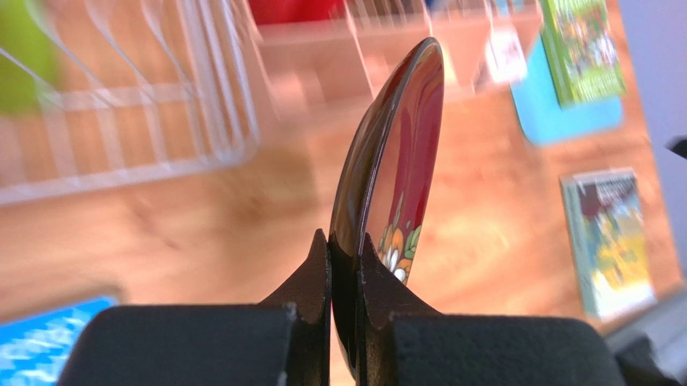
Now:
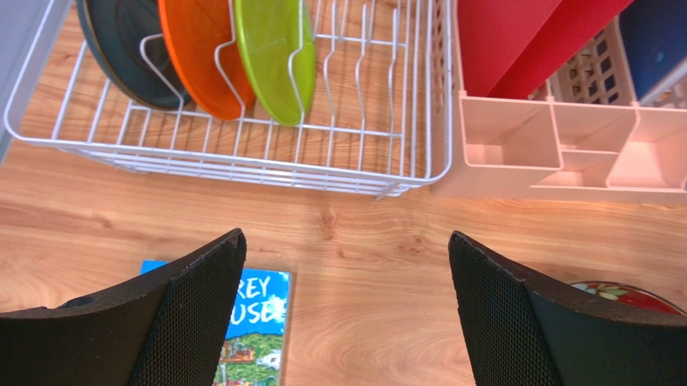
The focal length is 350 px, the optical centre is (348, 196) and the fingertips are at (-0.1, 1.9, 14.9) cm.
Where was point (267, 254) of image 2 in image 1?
[74, 281]
